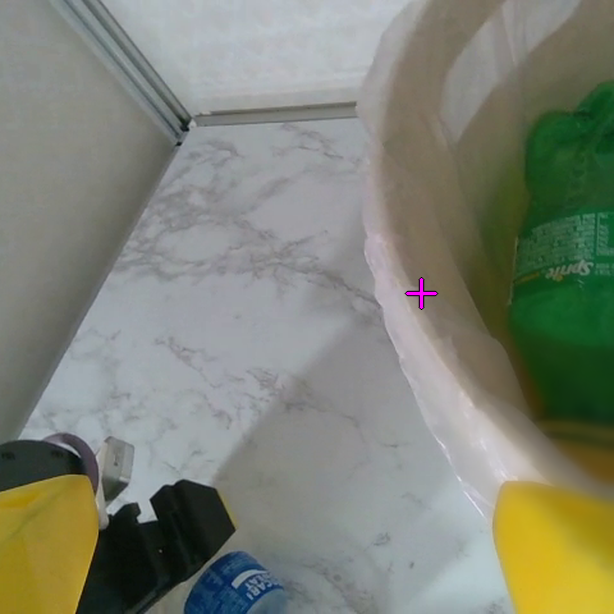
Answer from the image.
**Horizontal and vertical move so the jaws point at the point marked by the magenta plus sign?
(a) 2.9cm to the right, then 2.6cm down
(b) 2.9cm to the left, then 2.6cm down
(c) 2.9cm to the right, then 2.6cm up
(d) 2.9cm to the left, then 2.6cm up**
c

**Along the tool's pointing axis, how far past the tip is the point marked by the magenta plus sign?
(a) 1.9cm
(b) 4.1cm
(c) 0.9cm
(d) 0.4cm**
b

